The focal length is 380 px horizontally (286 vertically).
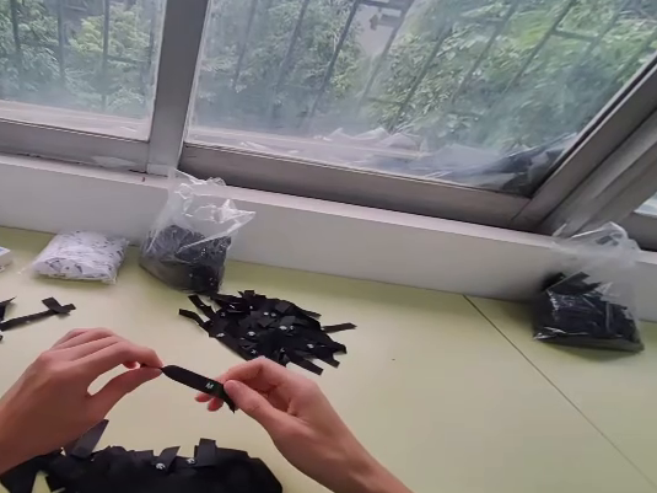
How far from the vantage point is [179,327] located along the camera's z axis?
1.471 ft

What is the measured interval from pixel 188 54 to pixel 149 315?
18.34 inches

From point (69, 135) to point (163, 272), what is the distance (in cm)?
34.3

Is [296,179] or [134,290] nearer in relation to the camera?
[134,290]

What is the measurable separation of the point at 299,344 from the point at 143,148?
466 millimetres

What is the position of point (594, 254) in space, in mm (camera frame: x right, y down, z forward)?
(379, 21, 742)

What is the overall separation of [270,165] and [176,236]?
281 mm

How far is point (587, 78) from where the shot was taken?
1841 millimetres

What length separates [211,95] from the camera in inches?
224.75

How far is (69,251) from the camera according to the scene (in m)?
0.46

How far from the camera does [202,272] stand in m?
0.52

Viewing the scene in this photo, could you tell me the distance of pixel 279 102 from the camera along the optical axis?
4.82 meters

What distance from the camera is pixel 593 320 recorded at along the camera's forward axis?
72.0cm

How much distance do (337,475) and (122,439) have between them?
0.36 m

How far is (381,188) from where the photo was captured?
745 millimetres

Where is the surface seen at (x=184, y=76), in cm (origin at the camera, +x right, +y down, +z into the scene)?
(-19.9, -31.6, 53.2)

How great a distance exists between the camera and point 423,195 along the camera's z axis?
30.67 inches

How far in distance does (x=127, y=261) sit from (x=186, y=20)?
43.1cm

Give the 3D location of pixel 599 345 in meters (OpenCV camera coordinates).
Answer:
(0.389, 0.204, 0.731)
